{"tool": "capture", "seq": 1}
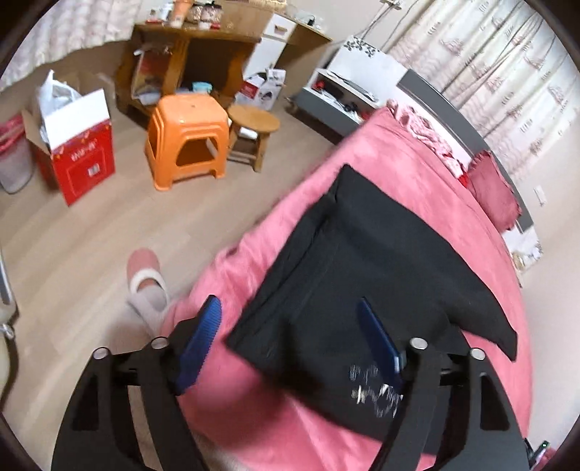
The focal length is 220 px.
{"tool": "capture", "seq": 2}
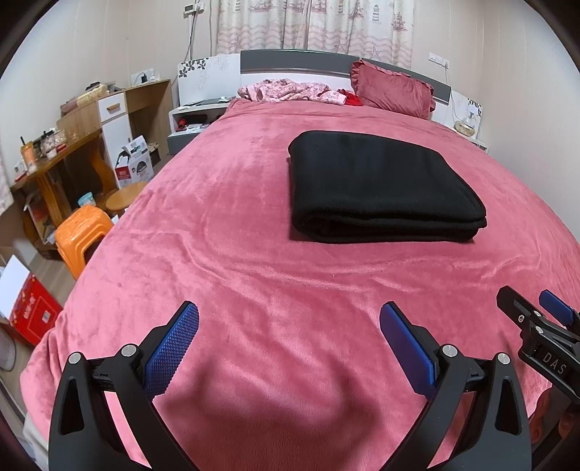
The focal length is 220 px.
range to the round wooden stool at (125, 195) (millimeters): 804
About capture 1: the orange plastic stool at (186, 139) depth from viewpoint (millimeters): 626
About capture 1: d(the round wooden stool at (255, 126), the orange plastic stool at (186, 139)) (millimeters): 308
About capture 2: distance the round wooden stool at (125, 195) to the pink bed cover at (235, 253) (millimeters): 924
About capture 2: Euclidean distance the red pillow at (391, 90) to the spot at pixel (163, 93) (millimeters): 1947
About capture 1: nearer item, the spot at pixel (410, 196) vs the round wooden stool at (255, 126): spot at pixel (410, 196)
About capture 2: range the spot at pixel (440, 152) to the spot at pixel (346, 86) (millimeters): 1214
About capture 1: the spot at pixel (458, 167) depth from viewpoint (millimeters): 1162
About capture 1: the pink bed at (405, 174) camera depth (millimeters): 567
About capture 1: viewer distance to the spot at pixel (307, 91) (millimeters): 1364
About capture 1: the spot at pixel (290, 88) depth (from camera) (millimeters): 1730
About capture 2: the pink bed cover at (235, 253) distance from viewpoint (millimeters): 245
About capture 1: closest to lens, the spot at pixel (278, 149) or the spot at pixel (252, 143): spot at pixel (252, 143)
